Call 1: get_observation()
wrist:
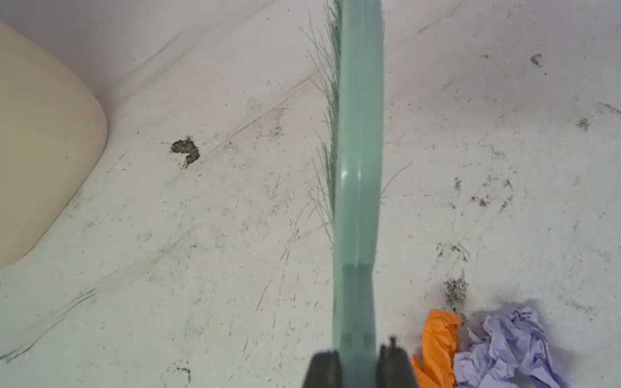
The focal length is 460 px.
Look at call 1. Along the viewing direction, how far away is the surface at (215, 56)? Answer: The surface at (215, 56) sits about 43.4 centimetres away.
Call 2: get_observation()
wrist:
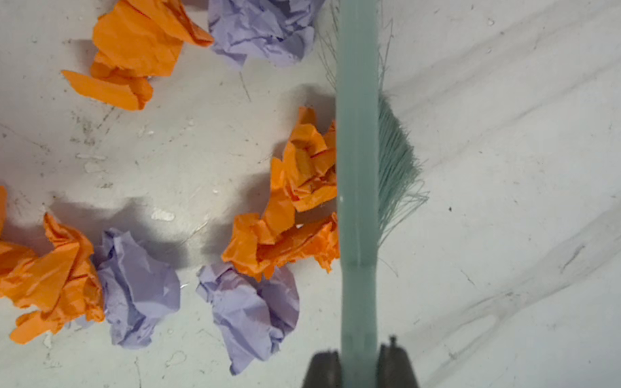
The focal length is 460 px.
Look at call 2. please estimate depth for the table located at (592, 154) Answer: It's roughly 24.2 centimetres from the lens.
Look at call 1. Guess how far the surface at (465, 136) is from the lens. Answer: Estimated at 33.0 centimetres.
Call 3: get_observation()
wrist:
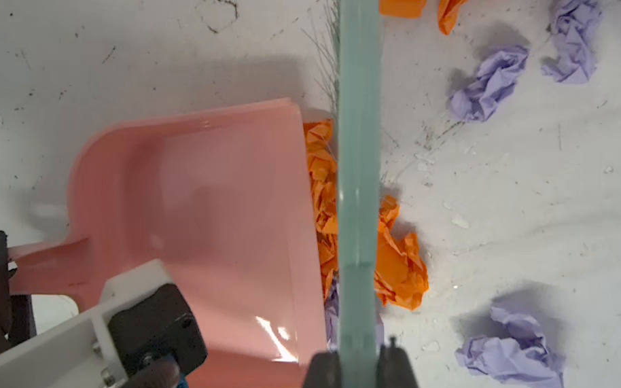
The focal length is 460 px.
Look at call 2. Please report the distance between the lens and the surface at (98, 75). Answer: I'd say 19.2 centimetres.
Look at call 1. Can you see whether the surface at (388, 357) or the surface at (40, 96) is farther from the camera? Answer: The surface at (40, 96) is further.
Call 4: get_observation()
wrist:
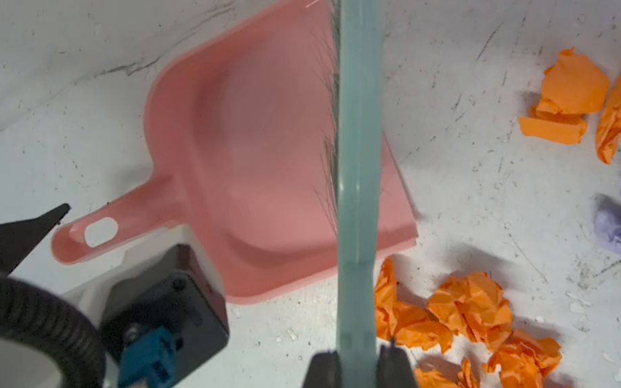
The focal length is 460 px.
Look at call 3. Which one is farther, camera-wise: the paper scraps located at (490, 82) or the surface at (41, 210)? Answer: The surface at (41, 210) is farther.
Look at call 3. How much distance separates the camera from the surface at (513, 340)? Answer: The surface at (513, 340) sits about 24.8 centimetres away.
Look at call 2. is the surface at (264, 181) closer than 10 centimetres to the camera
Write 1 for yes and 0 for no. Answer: 0
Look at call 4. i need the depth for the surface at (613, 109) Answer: Maybe 19.3 centimetres.
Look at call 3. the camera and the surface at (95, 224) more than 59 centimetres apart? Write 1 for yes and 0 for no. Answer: 0
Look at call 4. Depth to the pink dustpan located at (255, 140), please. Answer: Around 28.6 centimetres.
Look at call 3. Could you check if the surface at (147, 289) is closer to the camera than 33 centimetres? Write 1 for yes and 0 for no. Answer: 1
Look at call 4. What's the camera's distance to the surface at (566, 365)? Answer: The camera is 23.2 centimetres from the surface at (566, 365).
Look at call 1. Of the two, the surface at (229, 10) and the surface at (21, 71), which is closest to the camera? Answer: It looks like the surface at (21, 71) is nearer.
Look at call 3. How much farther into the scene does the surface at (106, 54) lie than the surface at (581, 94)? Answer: Estimated 5.3 centimetres.
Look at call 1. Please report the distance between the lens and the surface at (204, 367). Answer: Approximately 37.2 centimetres.
